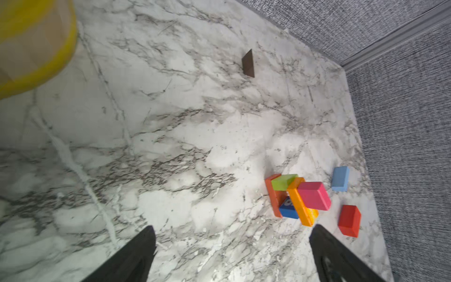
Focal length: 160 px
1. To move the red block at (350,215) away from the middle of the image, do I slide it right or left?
Right.
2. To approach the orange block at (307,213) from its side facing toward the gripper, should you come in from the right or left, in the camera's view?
Left.
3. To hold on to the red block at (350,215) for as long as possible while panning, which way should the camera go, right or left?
Right.
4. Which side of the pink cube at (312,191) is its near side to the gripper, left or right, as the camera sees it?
Left.
